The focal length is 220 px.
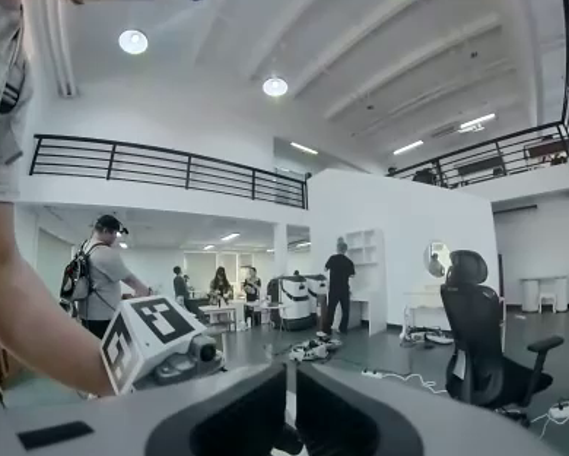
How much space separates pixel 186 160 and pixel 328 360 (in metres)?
4.632

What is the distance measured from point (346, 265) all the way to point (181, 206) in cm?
343.2

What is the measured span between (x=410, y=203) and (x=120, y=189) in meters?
5.383

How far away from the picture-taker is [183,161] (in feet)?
14.692

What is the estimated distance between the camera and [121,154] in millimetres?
3789

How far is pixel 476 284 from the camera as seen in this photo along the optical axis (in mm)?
830

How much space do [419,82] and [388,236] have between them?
480.8cm

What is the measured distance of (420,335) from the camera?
9.465 ft

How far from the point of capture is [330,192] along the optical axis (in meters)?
5.320

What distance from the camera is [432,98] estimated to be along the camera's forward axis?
17.544ft

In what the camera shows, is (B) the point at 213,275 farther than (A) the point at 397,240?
Yes

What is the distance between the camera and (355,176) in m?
4.806

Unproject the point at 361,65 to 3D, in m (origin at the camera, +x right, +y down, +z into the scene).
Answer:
(1.942, -4.349, 5.058)

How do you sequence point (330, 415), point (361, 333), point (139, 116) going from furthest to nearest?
1. point (139, 116)
2. point (361, 333)
3. point (330, 415)

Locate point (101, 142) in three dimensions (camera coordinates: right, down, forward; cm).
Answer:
(-356.8, -177.0, 357.7)

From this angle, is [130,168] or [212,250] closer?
[130,168]

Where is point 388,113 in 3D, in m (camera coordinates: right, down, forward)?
(3.236, -3.714, 6.307)

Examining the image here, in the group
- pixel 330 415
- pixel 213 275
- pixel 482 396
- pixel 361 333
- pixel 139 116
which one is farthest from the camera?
pixel 213 275

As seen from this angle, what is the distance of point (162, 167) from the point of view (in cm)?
423.2

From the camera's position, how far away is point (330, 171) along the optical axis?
5425mm

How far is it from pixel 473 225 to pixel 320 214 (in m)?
3.386

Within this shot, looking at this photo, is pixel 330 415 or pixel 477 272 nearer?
pixel 330 415

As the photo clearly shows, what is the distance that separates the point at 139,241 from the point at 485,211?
25.476ft
